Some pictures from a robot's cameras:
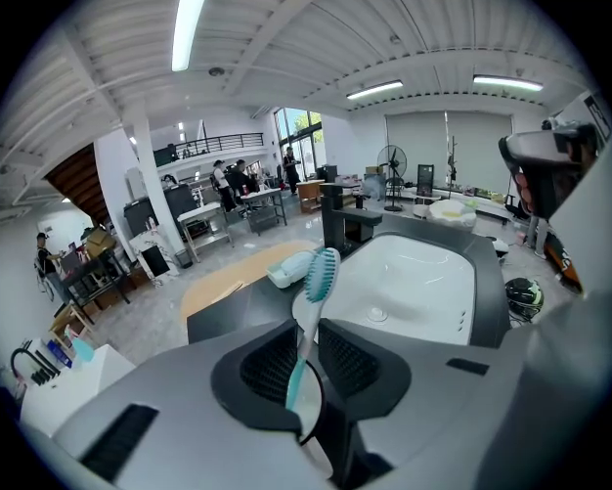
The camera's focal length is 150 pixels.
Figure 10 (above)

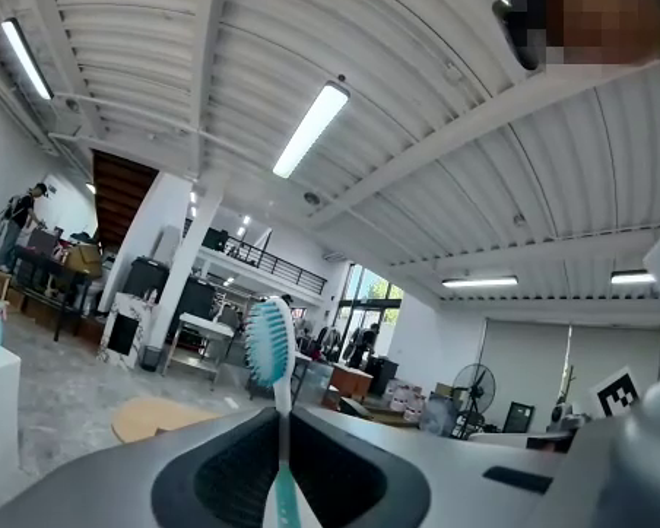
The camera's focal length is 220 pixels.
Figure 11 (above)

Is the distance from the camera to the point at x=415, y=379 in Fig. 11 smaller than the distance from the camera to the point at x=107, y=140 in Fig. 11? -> No.
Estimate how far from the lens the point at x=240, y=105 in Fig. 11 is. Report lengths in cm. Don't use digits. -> One hundred eighty-seven centimetres.
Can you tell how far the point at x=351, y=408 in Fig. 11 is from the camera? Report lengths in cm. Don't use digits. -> Forty-five centimetres.
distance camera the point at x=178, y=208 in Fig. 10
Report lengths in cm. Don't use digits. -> Two hundred thirteen centimetres.
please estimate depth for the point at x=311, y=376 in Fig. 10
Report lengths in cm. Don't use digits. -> Fourteen centimetres.
